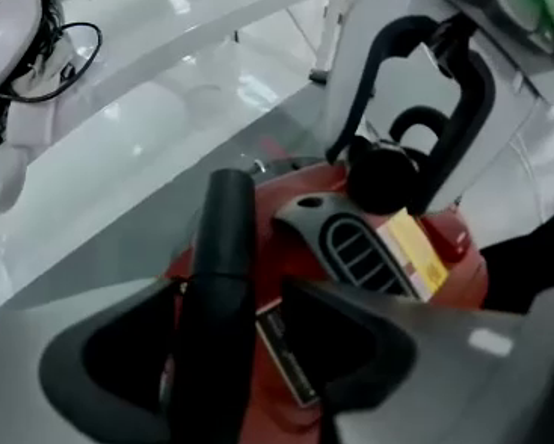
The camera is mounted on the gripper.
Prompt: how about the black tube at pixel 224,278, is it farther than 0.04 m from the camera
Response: yes

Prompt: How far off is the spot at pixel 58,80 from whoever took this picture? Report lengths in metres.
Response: about 0.218 m

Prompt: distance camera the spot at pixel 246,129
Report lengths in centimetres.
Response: about 67.2 cm

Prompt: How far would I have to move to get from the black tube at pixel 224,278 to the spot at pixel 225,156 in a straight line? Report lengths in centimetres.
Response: about 59.5 cm

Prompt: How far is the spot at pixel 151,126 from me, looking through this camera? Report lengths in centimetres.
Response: about 75.0 cm

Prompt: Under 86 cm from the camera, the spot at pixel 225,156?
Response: yes

